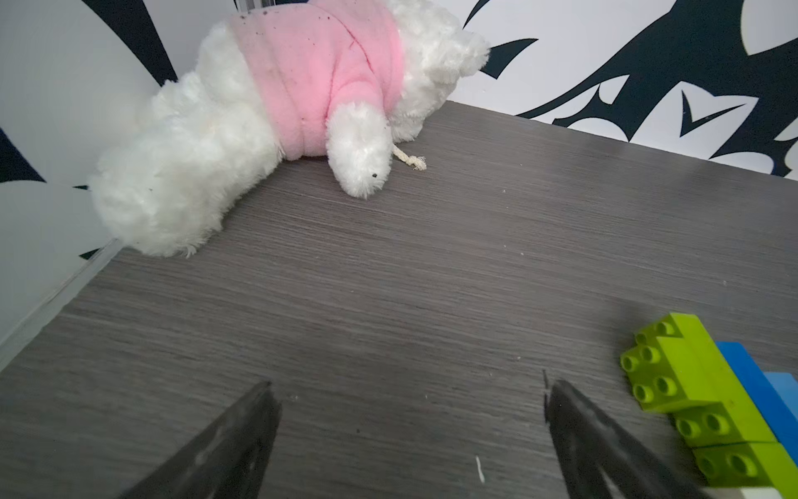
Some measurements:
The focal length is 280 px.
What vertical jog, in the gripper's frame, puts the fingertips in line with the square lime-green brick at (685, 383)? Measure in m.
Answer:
Down: 0.047 meters.
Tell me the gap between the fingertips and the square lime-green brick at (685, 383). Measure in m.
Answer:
~0.165 meters.
